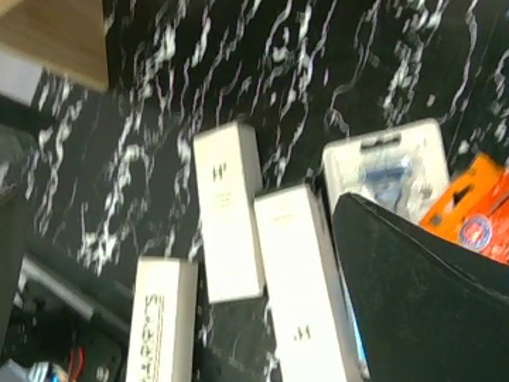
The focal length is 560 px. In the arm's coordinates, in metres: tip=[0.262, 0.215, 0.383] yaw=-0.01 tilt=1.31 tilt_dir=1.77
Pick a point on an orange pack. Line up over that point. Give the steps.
Orange pack: pixel (488, 212)
Going straight down, the gripper lands at: (480, 287)
Error right in the picture ≈ 0.020 m
Error up in the picture ≈ 0.050 m
Picture right, in the arm's axes = (cos(yaw), sin(yaw)) = (cos(-0.01), sin(-0.01)) = (1.000, -0.010)
Picture up, in the arm's axes = (-sin(yaw), cos(yaw)) = (0.010, 1.000)
Move = error right × picture right + error up × picture up = 0.020 × (1.000, -0.010) + 0.050 × (0.010, 1.000) = (0.021, 0.050) m
Goal = tip + move = (0.262, 0.215) + (0.021, 0.050) = (0.283, 0.265) m
Distance to move = √(0.021² + 0.050²) = 0.054 m
Lined up already (within 0.02 m)? 0.054 ≥ 0.02, so no
